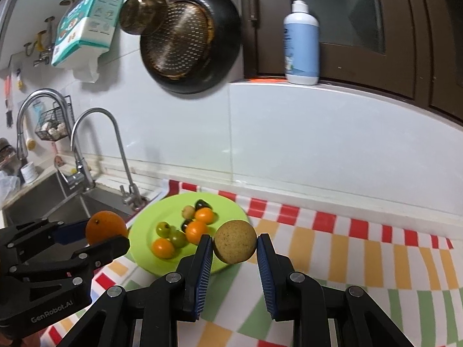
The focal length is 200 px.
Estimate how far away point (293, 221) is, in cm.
37.4
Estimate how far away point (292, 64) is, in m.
0.279
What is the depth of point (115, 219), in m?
0.156
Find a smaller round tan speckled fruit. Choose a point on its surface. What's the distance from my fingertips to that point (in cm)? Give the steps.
Where the fingertips would meet: at (236, 241), depth ≈ 12.9 cm
Smaller round tan speckled fruit: at (235, 241), depth ≈ 11.1 cm
Ahead = object depth - fingertip depth = 11.1 - 12.9 = -1.8 cm
Right of the fingertips ≈ -0.1 cm
Down from the fingertips ≈ -0.5 cm
Total distance = √(ahead² + right² + down²) = √((-1.8)² + (-0.1)² + (-0.5)²) = 1.9 cm
